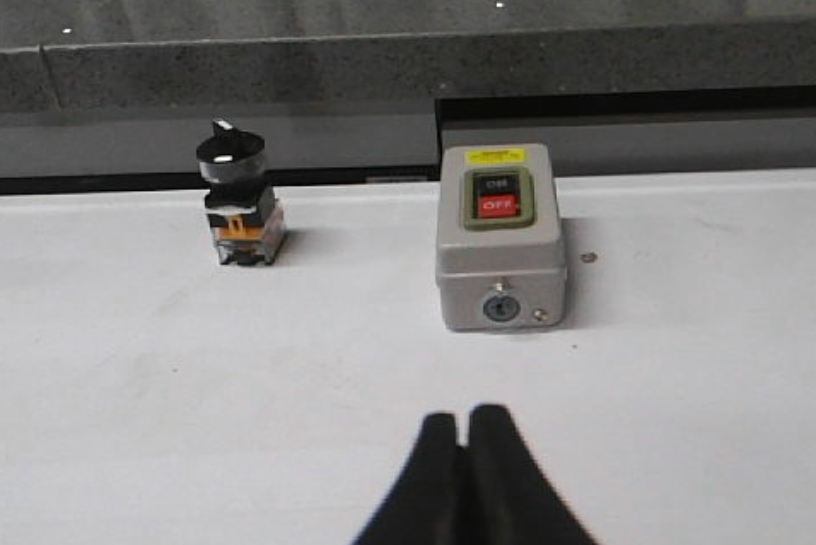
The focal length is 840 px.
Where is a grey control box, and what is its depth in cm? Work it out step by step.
Position in the image: (501, 263)
Edge pixels: (437, 240), (562, 235)
Size in the image = √((562 - 437)² + (240 - 235)²) = 125 px
Real size ≈ 5.5 cm
Depth = focal length · real size / size in the image = 840 · 5.5 / 125 = 37.0 cm
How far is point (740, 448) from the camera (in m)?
0.32
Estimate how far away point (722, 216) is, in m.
0.47
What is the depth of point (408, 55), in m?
0.47
